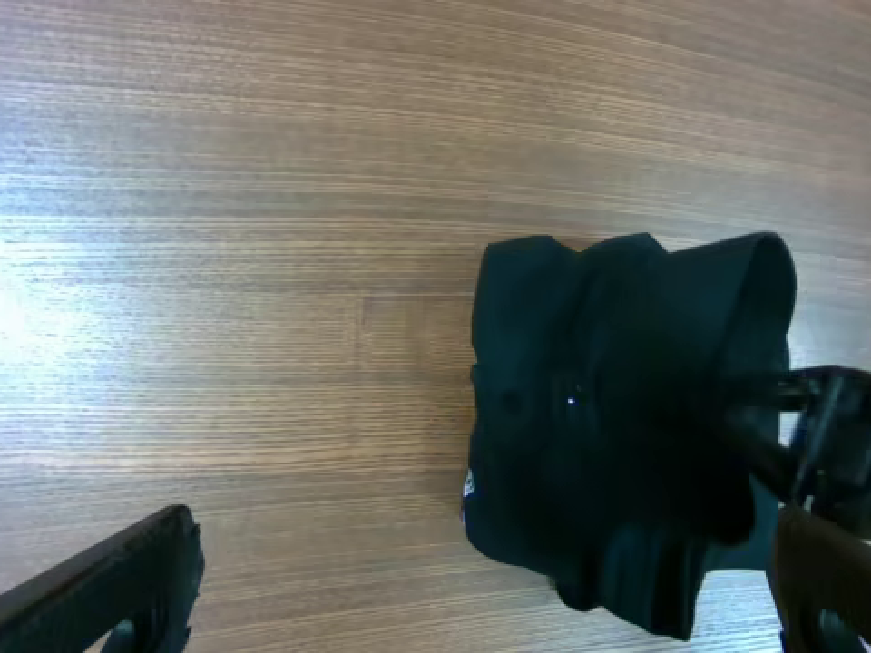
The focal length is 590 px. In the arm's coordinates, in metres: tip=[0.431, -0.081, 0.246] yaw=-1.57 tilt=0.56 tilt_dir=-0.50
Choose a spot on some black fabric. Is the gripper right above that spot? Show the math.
Black fabric: pixel (616, 501)
Spot straight below the gripper: (361, 396)
Gap right in the image ≈ 0.137 m
Gap up in the image ≈ -0.057 m
Image right, in the arm's axes = (cos(yaw), sin(yaw)) = (cos(-1.57), sin(-1.57)) = (0.001, -1.000)
Image up, in the arm's axes = (-sin(yaw), cos(yaw)) = (1.000, 0.001)
Move = gap right · image right + gap up · image up = 0.137 · (0.001, -1.000) + (-0.057) · (1.000, 0.001) = (-0.057, -0.137) m
New position = tip + move = (0.431, -0.081) + (-0.057, -0.137) = (0.374, -0.218) m
Distance to move = √((-0.057)² + (-0.137)²) = 0.148 m
Lined up (within 0.02 m)? 0.148 ≥ 0.02, so no
